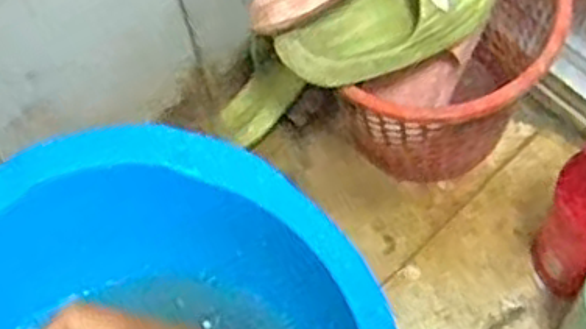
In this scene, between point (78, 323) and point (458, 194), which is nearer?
point (78, 323)

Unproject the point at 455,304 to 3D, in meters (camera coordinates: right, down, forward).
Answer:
(0.172, 0.148, 0.972)

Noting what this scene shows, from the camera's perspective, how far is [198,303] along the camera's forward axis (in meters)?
0.660

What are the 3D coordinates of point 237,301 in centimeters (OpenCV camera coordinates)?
(-3.9, 9.7, 65.8)

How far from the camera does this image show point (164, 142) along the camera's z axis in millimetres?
587

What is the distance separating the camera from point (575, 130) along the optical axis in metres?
1.018

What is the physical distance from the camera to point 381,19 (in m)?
0.847

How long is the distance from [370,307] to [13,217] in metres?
0.252

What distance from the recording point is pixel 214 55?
40.75 inches

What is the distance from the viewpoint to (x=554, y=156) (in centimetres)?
102.2

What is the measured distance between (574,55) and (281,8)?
1.209 ft

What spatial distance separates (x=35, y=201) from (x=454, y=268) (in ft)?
1.671

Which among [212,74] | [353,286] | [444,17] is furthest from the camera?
[212,74]

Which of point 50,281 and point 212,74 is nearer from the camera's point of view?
point 50,281

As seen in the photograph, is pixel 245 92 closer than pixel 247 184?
No

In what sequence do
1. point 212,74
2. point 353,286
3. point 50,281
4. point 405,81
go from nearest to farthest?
point 353,286 → point 50,281 → point 405,81 → point 212,74

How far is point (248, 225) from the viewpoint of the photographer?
0.653 meters

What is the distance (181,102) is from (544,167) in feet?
1.372

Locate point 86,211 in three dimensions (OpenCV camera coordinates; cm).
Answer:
(-14.3, 3.2, 64.7)

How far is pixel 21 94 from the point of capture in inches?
33.66

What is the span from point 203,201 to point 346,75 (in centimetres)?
21.5

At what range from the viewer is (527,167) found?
1.030 metres

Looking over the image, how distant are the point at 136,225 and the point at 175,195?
0.035m
